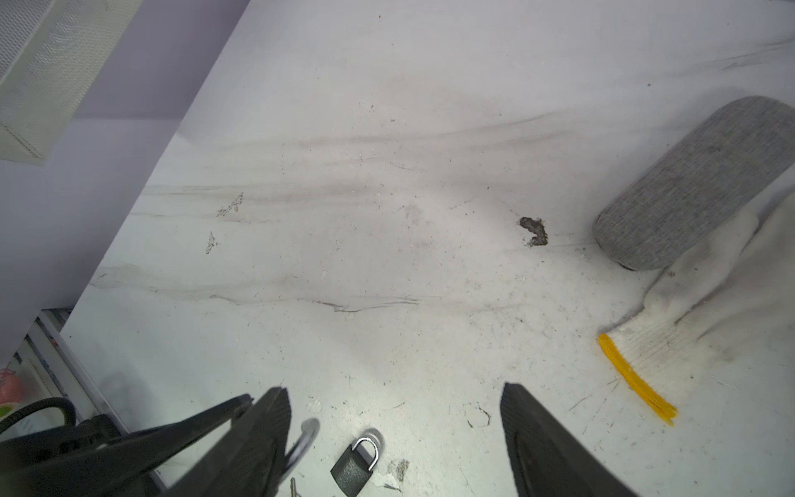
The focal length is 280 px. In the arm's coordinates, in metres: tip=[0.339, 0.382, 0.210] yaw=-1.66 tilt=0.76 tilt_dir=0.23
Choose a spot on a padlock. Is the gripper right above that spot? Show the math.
Padlock: at (352, 471)
Going straight down, the gripper lands at: (446, 345)
Error right in the image ≈ -0.091 m
Error up in the image ≈ -0.105 m
Image right, in the arm's axes = (cos(yaw), sin(yaw)) = (cos(-1.66), sin(-1.66)) = (-0.089, -0.996)
Image up, in the arm's axes = (-sin(yaw), cos(yaw)) = (0.996, -0.089)
Move = error right × image right + error up × image up = -0.091 × (-0.089, -0.996) + (-0.105) × (0.996, -0.089) = (-0.096, 0.100) m
Target = tip + move = (0.339, 0.382) + (-0.096, 0.100) = (0.243, 0.482) m
Length of the move = √((-0.096)² + 0.100²) = 0.139 m
Lined up (within 0.02 m)? 0.139 ≥ 0.02, so no
